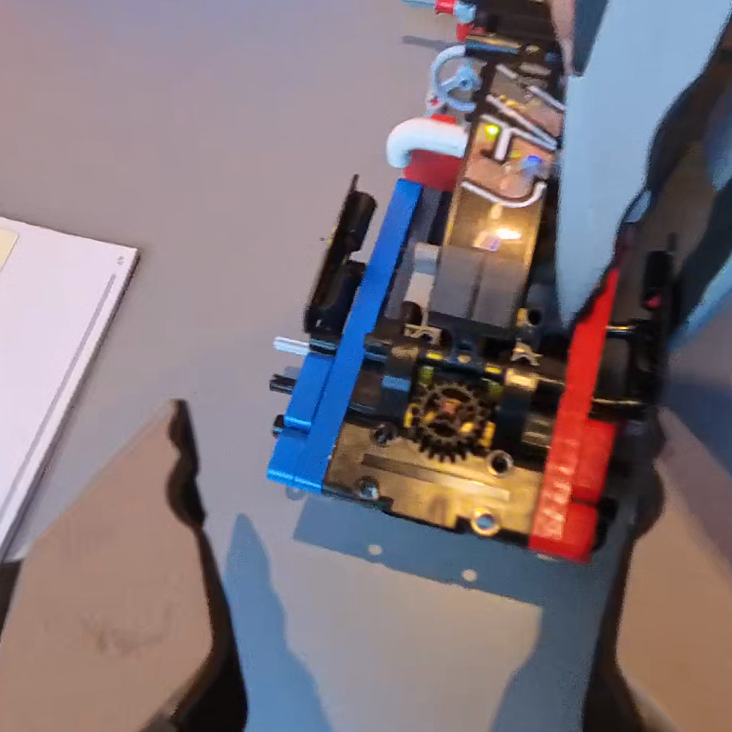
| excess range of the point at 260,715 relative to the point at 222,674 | 11 cm |
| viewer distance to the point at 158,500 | 10 cm |
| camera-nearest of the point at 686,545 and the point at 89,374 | the point at 686,545 |
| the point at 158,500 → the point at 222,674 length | 4 cm |
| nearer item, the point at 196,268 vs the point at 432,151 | the point at 432,151 |
